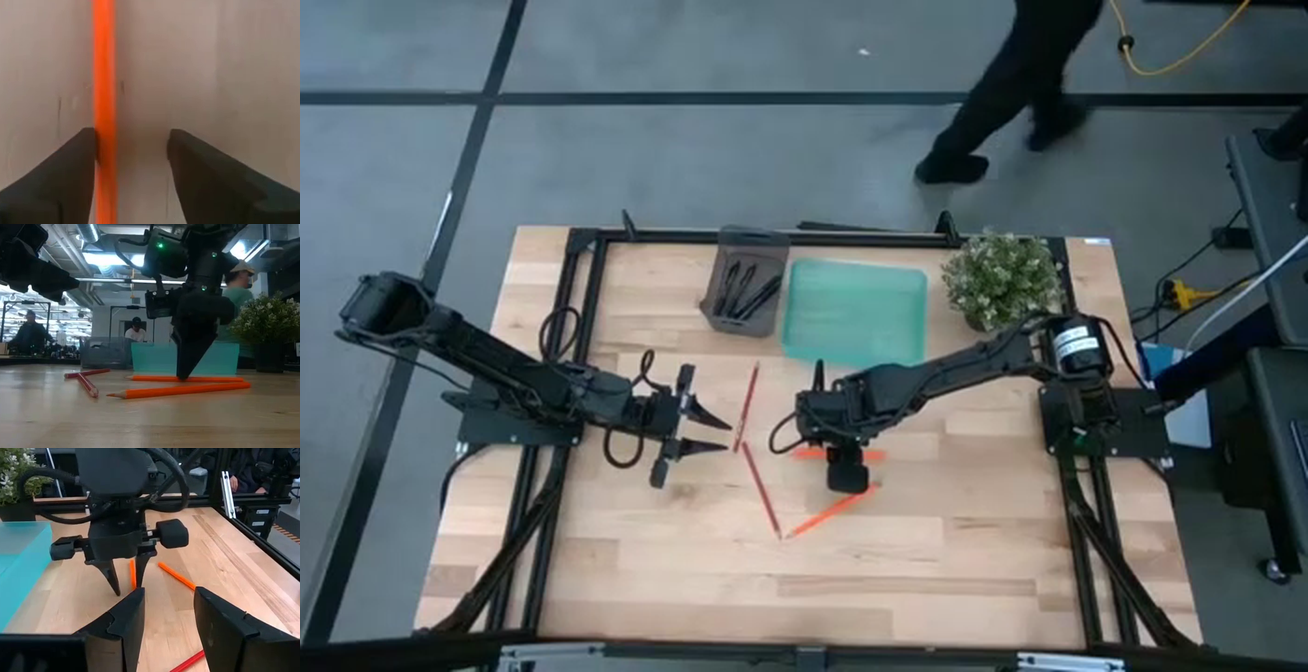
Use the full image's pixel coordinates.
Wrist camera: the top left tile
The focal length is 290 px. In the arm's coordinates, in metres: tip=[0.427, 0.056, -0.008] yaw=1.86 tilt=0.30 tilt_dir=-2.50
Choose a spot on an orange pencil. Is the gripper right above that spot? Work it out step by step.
Orange pencil: pixel (104, 44)
Where the gripper would land: (136, 145)
Gap right in the picture ≈ -0.012 m
Gap up in the picture ≈ 0.037 m
Picture right, in the arm's axes = (cos(yaw), sin(yaw)) = (cos(1.86), sin(1.86)) = (-0.285, 0.958)
Picture up, in the arm's axes = (-sin(yaw), cos(yaw)) = (-0.958, -0.285)
Move = gap right * picture right + gap up * picture up = -0.012 * (-0.285, 0.958) + 0.037 * (-0.958, -0.285) = (-0.032, -0.022) m
Goal = tip + move = (0.427, 0.056) + (-0.032, -0.022) = (0.395, 0.034) m
Distance to move = sqrt((-0.032)^2 + (-0.022)^2) = 0.039 m
Lined up (within 0.02 m)? 0.039 >= 0.02, so no
